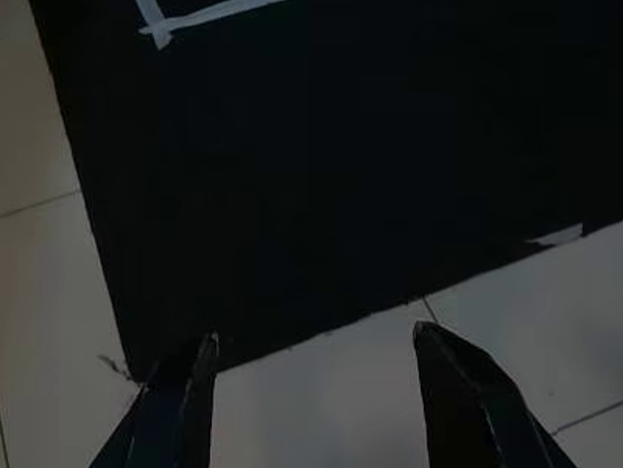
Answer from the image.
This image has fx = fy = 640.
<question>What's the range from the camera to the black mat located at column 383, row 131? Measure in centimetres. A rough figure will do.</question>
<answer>99</answer>
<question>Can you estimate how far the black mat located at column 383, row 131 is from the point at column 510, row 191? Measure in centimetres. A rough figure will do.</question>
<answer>21</answer>
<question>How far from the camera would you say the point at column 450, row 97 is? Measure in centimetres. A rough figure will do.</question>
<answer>103</answer>
